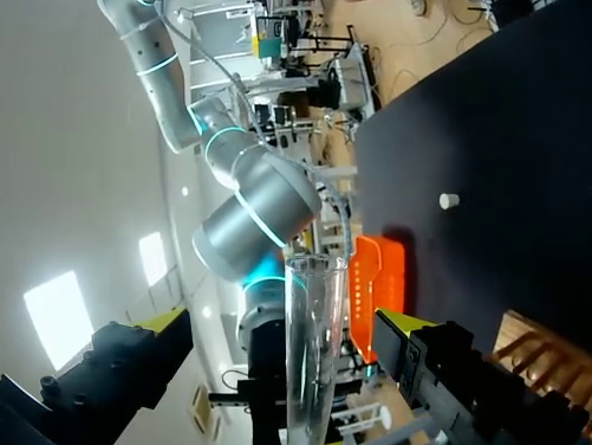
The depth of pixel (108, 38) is 5.3 ft.
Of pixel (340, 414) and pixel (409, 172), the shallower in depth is pixel (409, 172).
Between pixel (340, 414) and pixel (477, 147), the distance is 10.5 ft.
